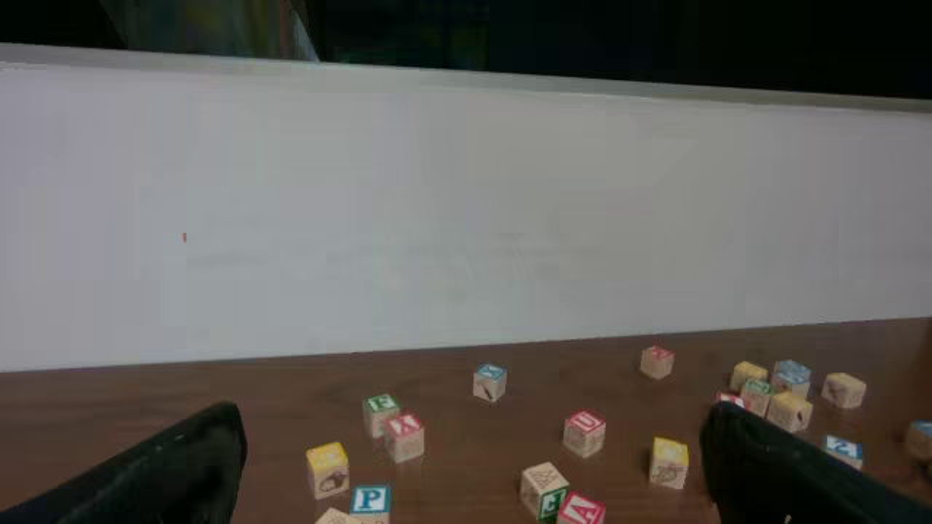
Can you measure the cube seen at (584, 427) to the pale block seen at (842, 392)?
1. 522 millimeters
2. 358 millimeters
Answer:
2.
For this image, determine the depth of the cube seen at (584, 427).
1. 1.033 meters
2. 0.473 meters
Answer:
2.
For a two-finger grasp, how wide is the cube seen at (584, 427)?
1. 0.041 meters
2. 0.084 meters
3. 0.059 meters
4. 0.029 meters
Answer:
1.
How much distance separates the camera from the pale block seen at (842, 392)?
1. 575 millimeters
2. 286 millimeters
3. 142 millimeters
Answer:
1.
